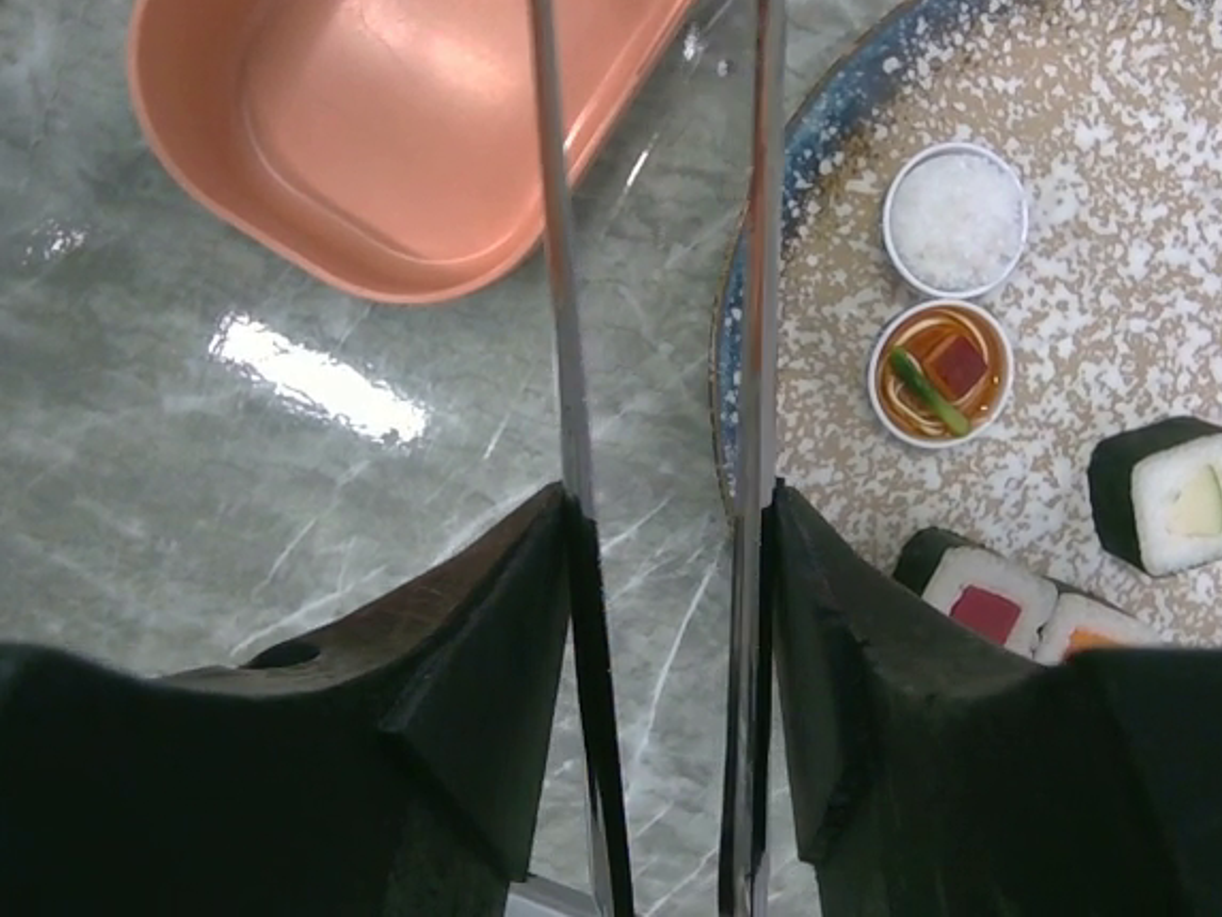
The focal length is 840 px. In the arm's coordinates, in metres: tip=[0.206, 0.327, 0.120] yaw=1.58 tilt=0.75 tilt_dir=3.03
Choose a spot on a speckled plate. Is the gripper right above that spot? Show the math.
Speckled plate: at (1159, 62)
Spot straight below the gripper: (646, 413)
Offset right in the image ≈ 0.157 m
Offset up in the image ≈ 0.106 m
Image right, in the arm's axes = (cos(yaw), sin(yaw)) = (cos(1.58), sin(1.58)) = (-0.009, 1.000)
Image up, in the arm's axes = (-sin(yaw), cos(yaw)) = (-1.000, -0.009)
Move = offset right × image right + offset up × image up = 0.157 × (-0.009, 1.000) + 0.106 × (-1.000, -0.009) = (-0.107, 0.156) m
Goal = tip + move = (0.206, 0.327) + (-0.107, 0.156) = (0.099, 0.483) m
Distance to move = √((-0.107)² + 0.156²) = 0.189 m
Lined up (within 0.02 m)? 0.189 ≥ 0.02, so no
